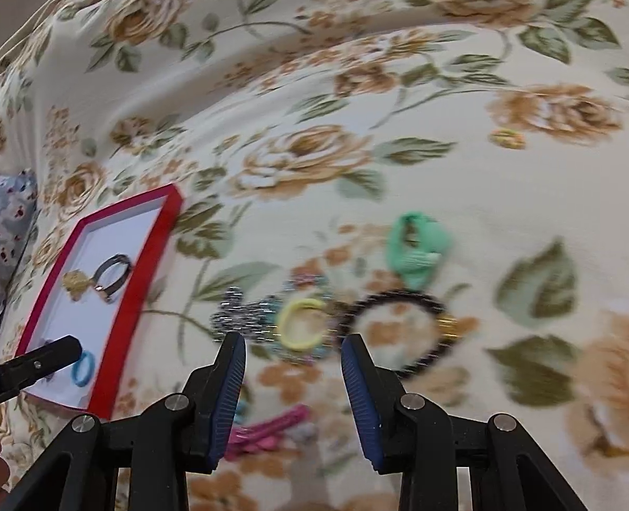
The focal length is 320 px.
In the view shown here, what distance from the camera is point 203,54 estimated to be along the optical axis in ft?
1.454

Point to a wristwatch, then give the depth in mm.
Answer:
[114,277], 334 mm

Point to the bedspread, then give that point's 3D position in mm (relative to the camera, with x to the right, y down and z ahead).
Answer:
(466, 119), at (147, -128, 264)

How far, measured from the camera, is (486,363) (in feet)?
0.473

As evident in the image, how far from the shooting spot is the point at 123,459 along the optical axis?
0.194ft

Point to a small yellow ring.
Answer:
(510, 139)

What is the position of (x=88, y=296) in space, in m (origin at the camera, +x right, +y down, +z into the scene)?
(-0.282, 0.052, 0.330)

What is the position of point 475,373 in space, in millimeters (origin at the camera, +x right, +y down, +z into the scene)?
(84, 60, 143)

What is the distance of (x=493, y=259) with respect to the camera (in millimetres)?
179

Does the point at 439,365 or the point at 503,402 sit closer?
the point at 503,402

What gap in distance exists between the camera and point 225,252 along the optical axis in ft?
0.932

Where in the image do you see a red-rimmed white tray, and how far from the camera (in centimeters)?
(144, 287), 29.4 centimeters

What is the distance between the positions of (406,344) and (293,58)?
0.471 m

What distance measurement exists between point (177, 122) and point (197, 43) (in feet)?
0.503

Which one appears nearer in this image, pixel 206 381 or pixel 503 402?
pixel 206 381

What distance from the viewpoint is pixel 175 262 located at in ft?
1.014

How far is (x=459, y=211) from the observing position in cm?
20.9

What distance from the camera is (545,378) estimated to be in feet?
0.403

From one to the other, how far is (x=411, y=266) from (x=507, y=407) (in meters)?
0.101

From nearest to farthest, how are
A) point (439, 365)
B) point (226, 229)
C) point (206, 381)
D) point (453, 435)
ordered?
point (453, 435) → point (206, 381) → point (439, 365) → point (226, 229)

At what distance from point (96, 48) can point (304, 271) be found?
605 millimetres
